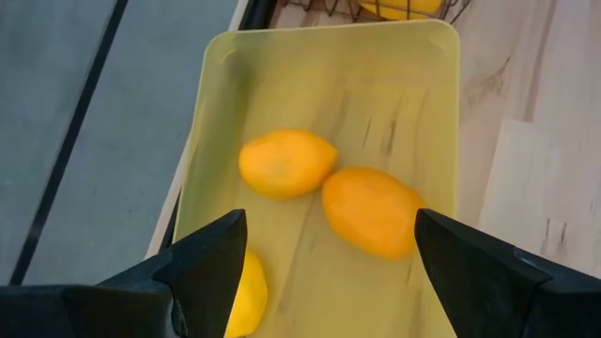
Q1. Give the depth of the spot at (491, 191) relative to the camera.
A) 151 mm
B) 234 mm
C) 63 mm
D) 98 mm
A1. B

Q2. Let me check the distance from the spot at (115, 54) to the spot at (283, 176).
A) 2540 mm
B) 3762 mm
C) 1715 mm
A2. C

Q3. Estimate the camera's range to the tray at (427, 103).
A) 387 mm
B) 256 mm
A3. B

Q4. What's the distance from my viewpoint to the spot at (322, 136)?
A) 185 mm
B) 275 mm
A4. B

